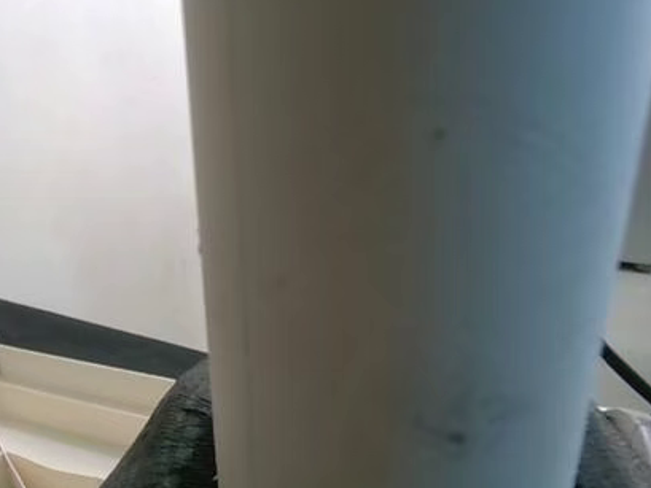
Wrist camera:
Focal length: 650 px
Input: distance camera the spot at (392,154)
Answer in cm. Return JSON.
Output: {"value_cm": 5.2}
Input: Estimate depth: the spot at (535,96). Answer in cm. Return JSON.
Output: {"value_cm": 5.1}
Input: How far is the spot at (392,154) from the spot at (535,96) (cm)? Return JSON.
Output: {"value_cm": 1.2}
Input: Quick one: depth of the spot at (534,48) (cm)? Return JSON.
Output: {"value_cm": 5.0}
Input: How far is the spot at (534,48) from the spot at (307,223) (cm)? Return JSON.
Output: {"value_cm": 2.2}
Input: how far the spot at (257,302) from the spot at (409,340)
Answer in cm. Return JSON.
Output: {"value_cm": 1.5}
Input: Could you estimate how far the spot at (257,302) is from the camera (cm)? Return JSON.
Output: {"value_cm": 6.0}
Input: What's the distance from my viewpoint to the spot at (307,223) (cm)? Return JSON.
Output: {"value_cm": 5.6}
